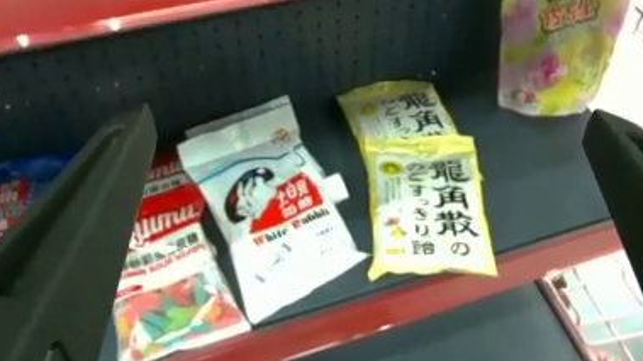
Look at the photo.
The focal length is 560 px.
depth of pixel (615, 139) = 0.115 meters
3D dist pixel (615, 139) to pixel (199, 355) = 0.501 meters
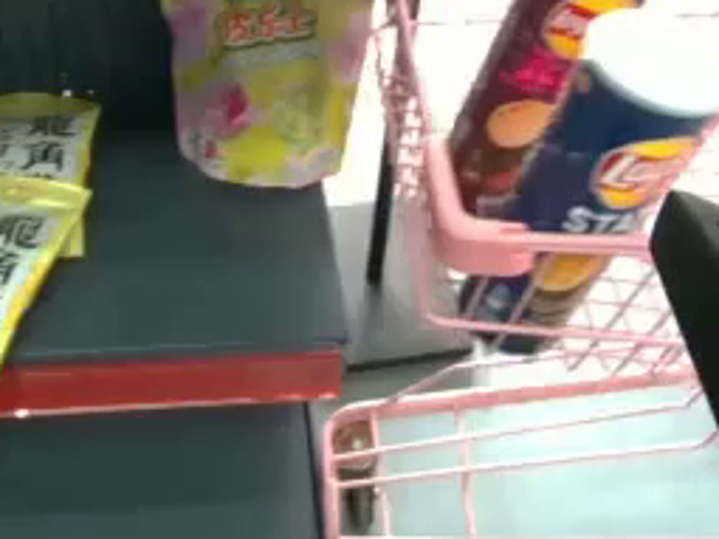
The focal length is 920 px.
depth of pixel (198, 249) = 0.745 meters
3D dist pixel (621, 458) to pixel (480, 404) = 0.228 meters
